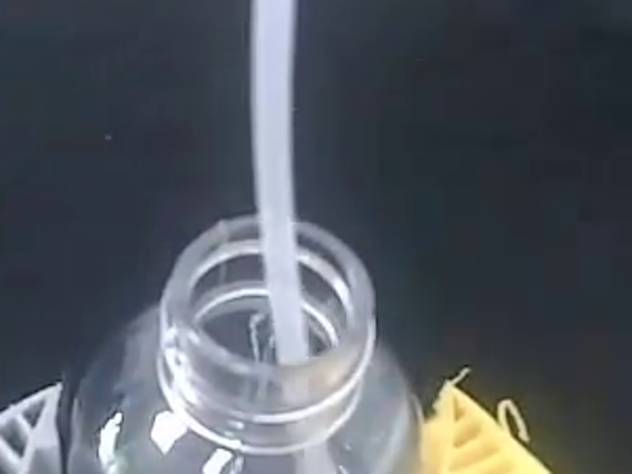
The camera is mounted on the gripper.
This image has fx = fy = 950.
The point at (563,313) sits 32.6 cm from the camera.
The point at (433,336) sits 32.0 cm from the camera.
The point at (179,78) sits 40.6 cm from the camera.
The point at (362,412) sits 11.4 cm from the camera.
